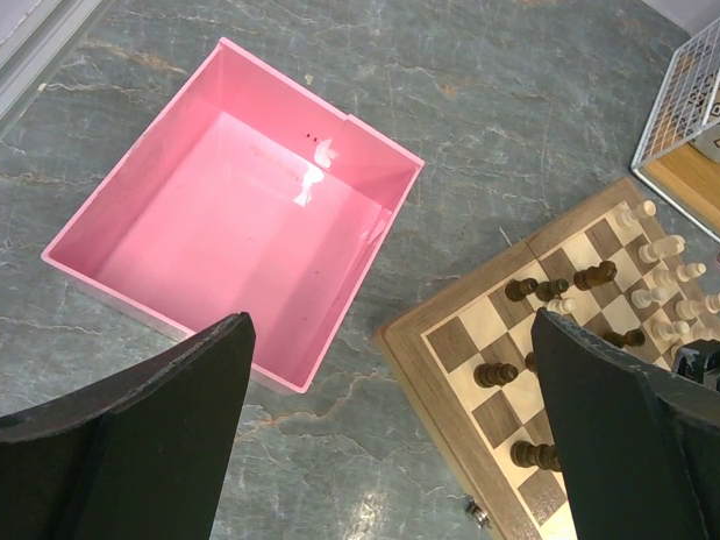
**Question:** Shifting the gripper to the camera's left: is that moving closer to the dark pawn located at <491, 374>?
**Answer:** no

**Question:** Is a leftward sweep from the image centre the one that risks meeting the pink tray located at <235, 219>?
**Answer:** yes

